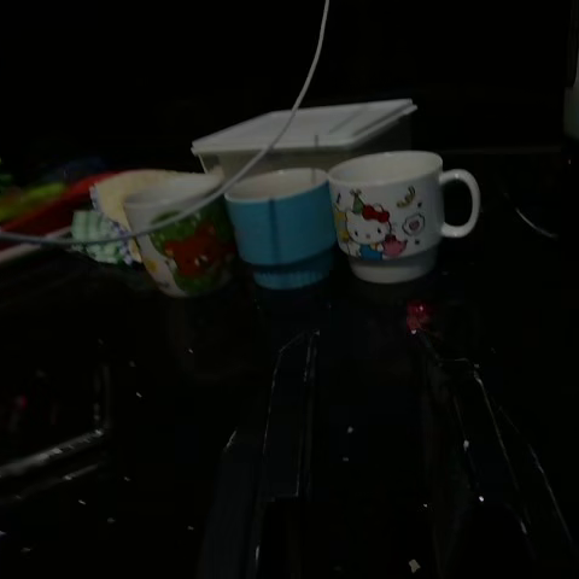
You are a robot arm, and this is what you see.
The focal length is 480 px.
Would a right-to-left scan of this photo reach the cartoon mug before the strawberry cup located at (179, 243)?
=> yes
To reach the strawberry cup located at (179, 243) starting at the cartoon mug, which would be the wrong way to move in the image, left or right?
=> right
